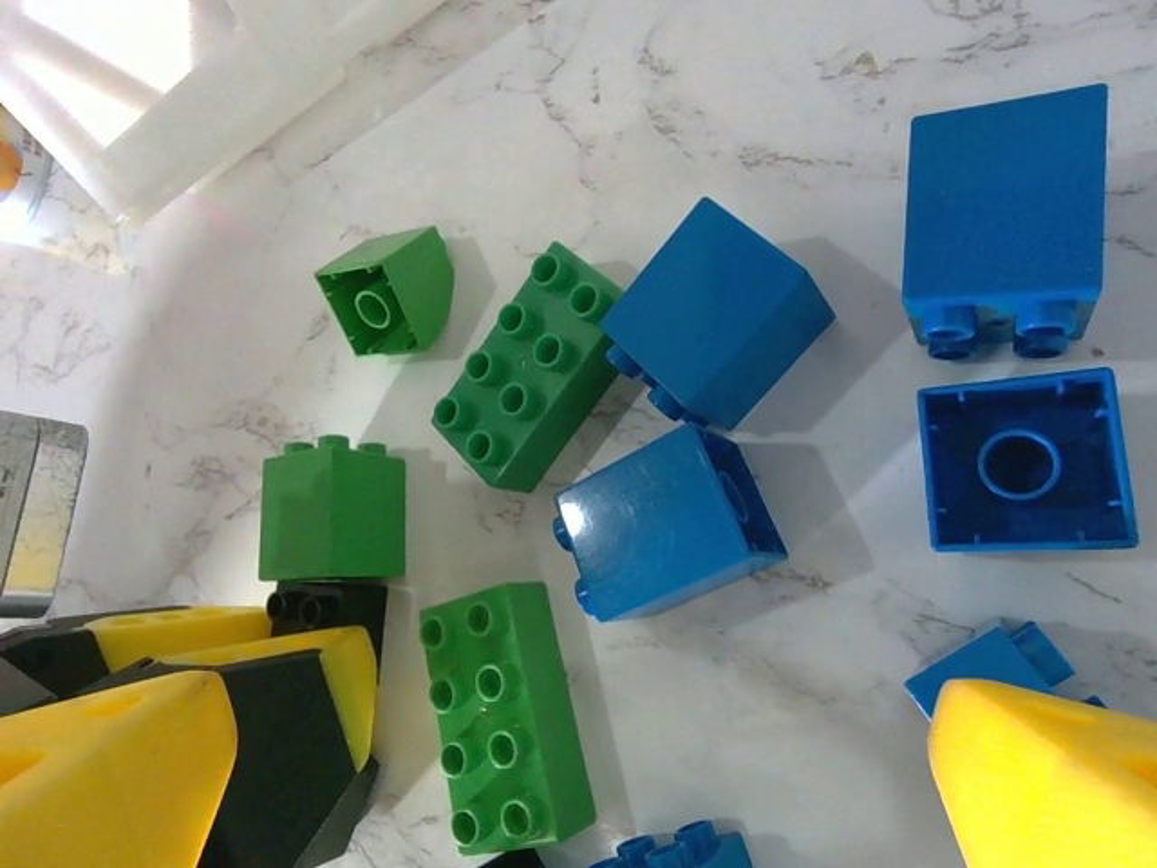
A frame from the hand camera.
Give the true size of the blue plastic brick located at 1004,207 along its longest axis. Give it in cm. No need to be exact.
5
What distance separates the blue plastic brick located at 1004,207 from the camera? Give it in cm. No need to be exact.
13
